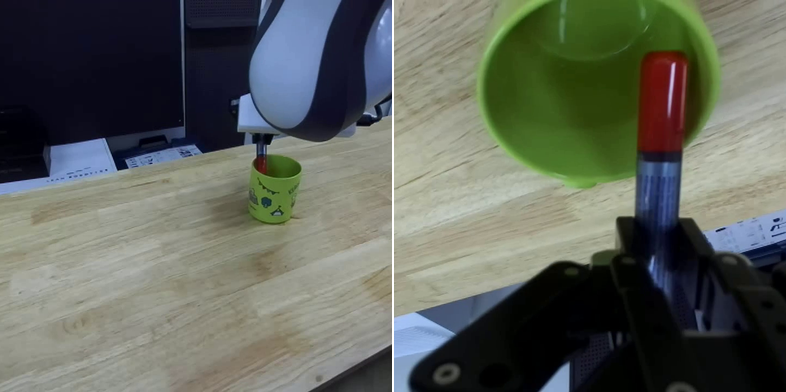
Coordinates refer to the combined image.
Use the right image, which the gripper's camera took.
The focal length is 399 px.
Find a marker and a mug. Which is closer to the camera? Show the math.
Marker: pixel (659, 174), depth ≈ 15.1 cm
Mug: pixel (567, 109), depth ≈ 19.4 cm
Compare the depths: 15.1 < 19.4
Closer to the camera: marker
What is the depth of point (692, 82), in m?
0.156
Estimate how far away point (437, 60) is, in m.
0.235
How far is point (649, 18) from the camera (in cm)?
20.6
